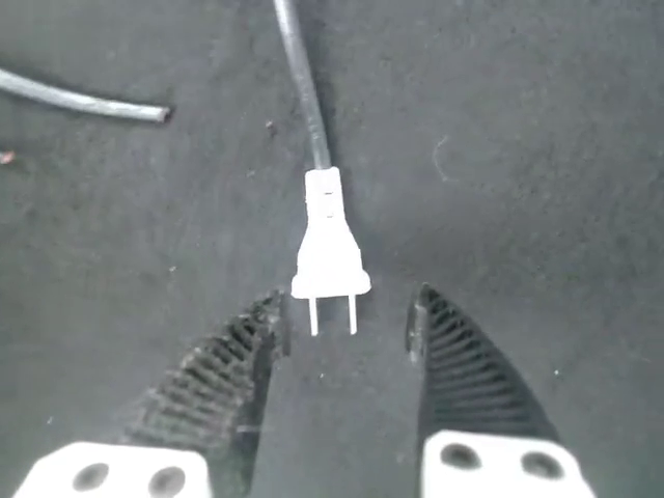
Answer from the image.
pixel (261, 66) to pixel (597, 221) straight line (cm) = 11.4
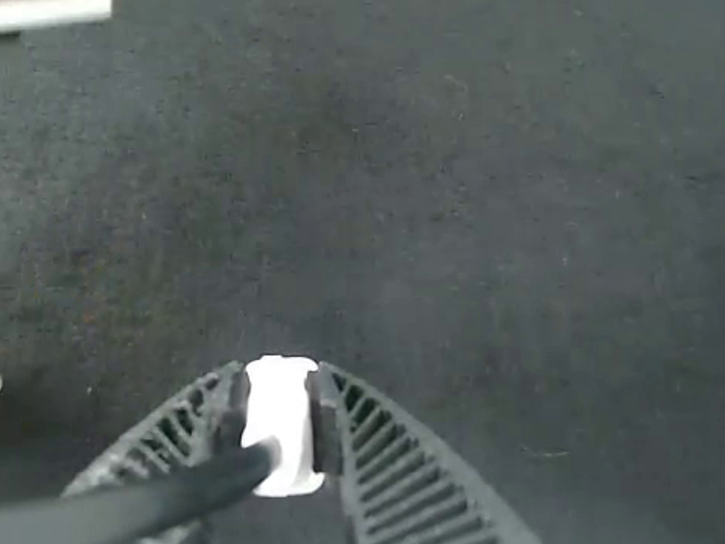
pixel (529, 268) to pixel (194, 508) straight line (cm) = 18.1
